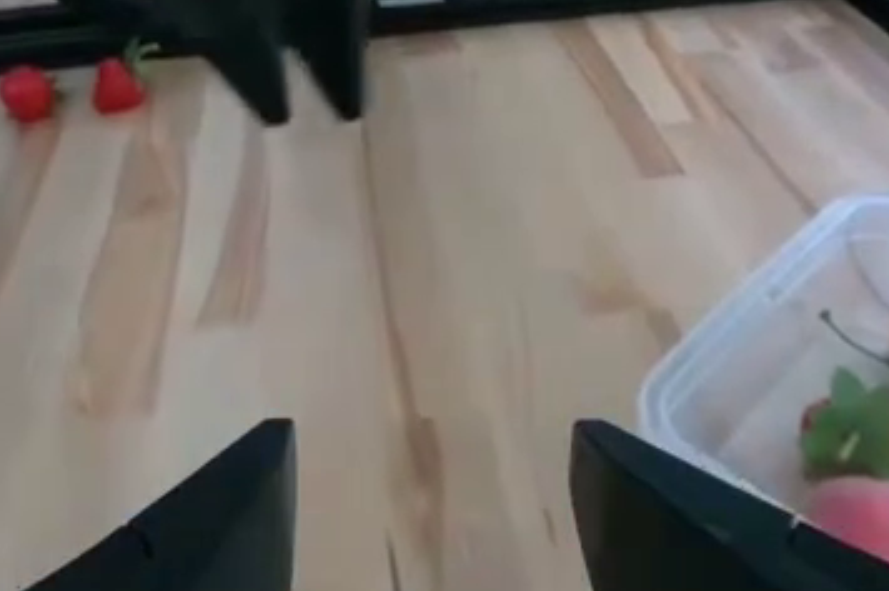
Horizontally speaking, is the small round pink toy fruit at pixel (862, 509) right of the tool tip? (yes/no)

Yes

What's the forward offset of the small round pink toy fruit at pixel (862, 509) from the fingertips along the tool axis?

Approx. 0.113 meters

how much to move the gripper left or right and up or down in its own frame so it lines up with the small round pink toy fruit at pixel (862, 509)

0.137 meters right, then 0.087 meters down

